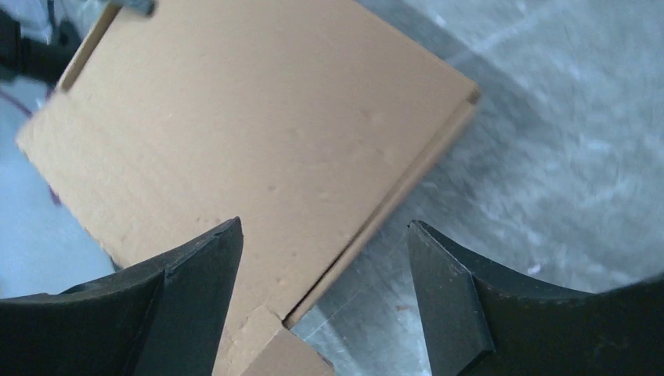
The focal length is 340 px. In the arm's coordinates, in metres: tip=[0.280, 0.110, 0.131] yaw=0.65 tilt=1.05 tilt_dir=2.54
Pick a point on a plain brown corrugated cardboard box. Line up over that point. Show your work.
Plain brown corrugated cardboard box: pixel (264, 111)
Going straight down, the gripper lands at: (377, 226)
Gap right in the image: about -0.073 m
Gap up in the image: about 0.076 m
Image right, in the arm's axes = (cos(yaw), sin(yaw)) = (cos(0.65), sin(0.65)) = (0.796, 0.605)
Image up, in the arm's axes = (-sin(yaw), cos(yaw)) = (-0.605, 0.796)
Move = gap right * image right + gap up * image up = -0.073 * (0.796, 0.605) + 0.076 * (-0.605, 0.796) = (-0.104, 0.016) m
Target = tip + move = (0.280, 0.110) + (-0.104, 0.016) = (0.176, 0.126) m
Distance to move = sqrt((-0.104)^2 + 0.016^2) = 0.105 m
Lined up to begin with (within 0.02 m)? 0.105 >= 0.02, so no
